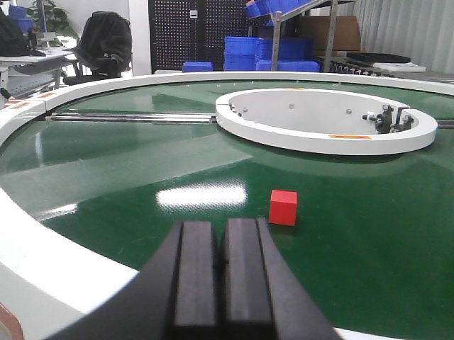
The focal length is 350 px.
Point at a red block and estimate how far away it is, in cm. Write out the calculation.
Location: (283, 207)
Edges: (281, 224), (285, 190)
Size in pixels = √((285 - 281)² + (224 - 190)²) = 34 px
Real size ≈ 4.7 cm
Distance = focal length × real size / size in pixels = 350 × 4.7 / 34 = 48.4 cm
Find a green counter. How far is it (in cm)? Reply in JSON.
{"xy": [369, 234], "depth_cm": 46.1}
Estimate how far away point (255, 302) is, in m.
0.081
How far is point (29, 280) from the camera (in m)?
0.317
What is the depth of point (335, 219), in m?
0.497
